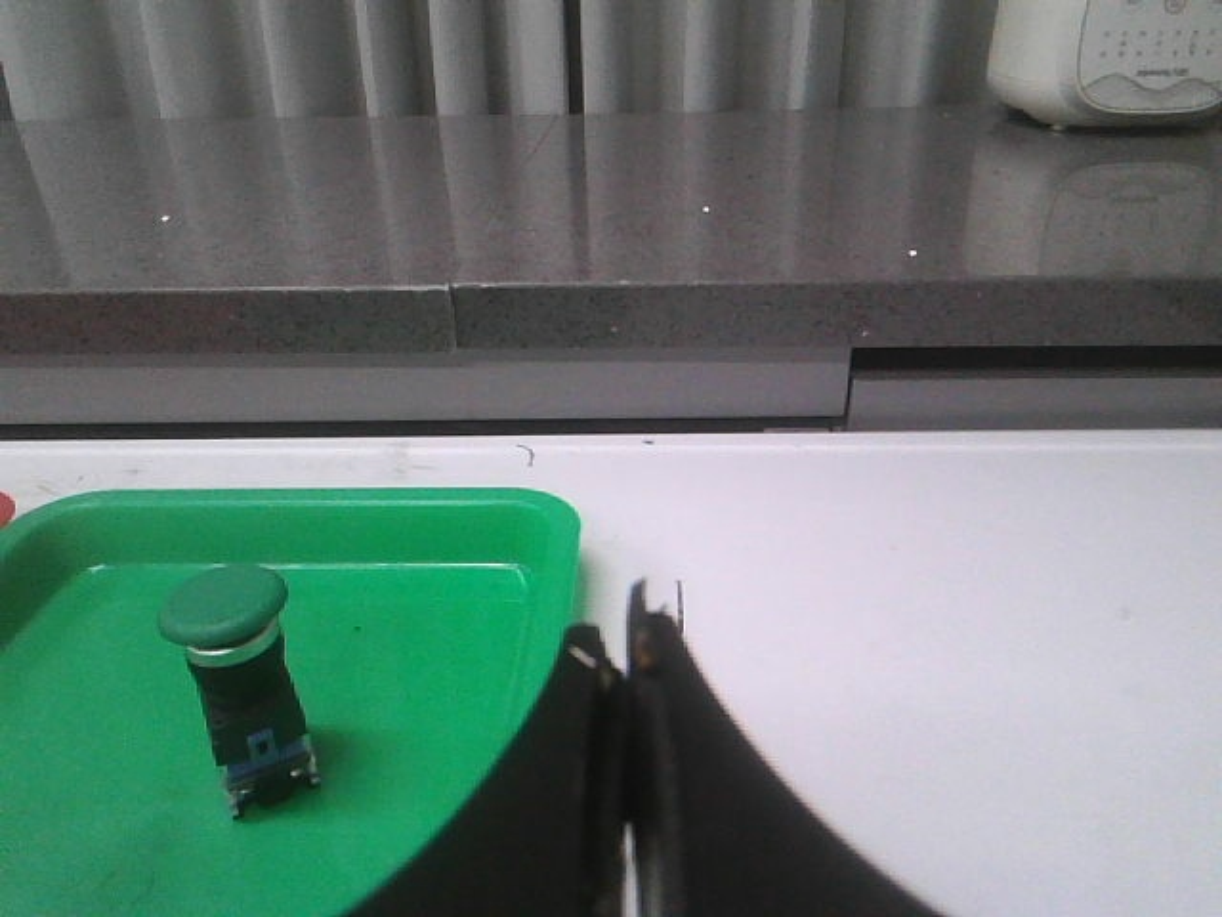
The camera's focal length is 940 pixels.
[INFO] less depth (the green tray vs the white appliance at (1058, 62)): green tray
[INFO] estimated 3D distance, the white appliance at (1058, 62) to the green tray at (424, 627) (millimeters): 745
